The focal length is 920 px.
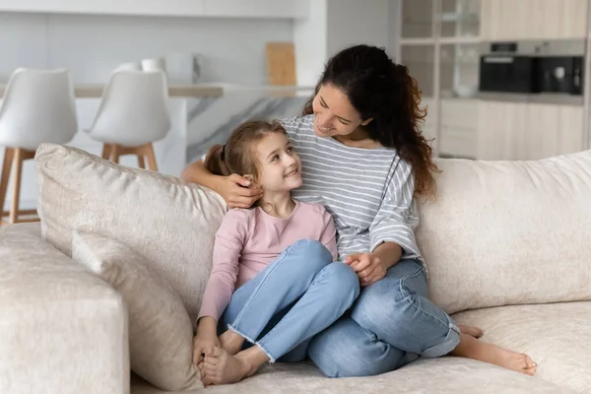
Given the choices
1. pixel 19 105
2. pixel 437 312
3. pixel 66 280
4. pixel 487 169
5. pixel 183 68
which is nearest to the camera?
pixel 66 280

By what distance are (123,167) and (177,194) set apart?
14cm

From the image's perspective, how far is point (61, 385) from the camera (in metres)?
1.49

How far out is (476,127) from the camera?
5867 mm

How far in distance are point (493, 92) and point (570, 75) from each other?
2.22 ft

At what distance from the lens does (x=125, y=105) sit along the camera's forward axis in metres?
4.69

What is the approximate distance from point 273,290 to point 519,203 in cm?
80

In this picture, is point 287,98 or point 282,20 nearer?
point 287,98

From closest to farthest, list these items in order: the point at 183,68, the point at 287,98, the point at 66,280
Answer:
the point at 66,280 → the point at 287,98 → the point at 183,68

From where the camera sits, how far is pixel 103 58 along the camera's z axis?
6.37m

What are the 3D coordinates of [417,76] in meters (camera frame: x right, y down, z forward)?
(0.88, -0.87, 6.63)

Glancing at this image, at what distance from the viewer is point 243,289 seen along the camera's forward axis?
198 centimetres

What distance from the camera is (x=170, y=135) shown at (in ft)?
17.9

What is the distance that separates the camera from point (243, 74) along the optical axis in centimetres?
689

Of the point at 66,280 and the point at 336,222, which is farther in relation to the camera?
the point at 336,222

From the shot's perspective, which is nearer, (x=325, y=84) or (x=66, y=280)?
(x=66, y=280)

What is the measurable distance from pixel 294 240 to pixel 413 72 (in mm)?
4734

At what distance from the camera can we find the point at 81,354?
4.92 ft

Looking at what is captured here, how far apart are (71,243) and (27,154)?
2734 mm

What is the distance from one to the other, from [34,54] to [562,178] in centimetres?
452

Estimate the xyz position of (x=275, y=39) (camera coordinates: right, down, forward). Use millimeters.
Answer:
(-154, -1198, 6984)

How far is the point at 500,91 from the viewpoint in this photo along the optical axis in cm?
559

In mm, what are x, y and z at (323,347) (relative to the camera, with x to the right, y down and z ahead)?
(59, 317, 1933)
